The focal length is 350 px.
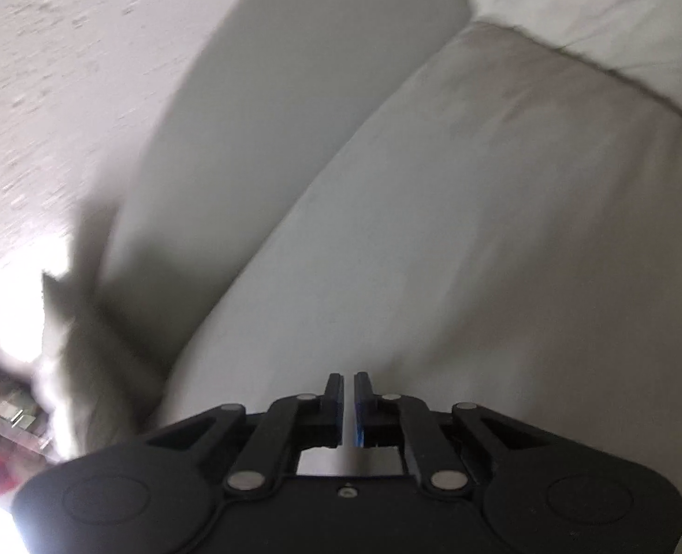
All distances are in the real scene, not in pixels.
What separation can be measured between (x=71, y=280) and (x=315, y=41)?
779mm

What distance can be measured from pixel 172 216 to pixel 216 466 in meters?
0.533

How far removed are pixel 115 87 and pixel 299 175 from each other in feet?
1.435

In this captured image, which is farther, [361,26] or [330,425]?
[361,26]

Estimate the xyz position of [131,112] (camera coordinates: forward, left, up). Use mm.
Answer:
(511, 399, 319)

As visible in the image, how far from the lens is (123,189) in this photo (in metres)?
0.626

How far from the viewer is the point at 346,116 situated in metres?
0.373

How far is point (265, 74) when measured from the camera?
370 mm

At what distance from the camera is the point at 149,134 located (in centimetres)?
54.9

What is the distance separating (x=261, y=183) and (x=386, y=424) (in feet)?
1.351

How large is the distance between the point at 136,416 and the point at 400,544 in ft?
2.689

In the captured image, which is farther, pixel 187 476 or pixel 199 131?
pixel 199 131

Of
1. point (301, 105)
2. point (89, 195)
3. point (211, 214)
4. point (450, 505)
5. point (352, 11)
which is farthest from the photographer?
point (89, 195)

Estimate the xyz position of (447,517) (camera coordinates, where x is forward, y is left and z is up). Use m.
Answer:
(0.043, -0.017, -0.039)

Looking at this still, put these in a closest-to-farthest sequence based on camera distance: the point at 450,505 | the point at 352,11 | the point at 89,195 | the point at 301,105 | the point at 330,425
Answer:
1. the point at 450,505
2. the point at 330,425
3. the point at 352,11
4. the point at 301,105
5. the point at 89,195

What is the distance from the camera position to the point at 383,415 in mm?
93

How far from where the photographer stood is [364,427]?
3.52 inches

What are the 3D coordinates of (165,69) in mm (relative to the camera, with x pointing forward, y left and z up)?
(466, 308, 370)

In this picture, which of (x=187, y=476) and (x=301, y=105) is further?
(x=301, y=105)

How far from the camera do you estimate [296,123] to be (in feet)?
1.287

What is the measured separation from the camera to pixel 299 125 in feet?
1.288

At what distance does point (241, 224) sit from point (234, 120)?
0.501 feet

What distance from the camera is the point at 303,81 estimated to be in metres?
0.364
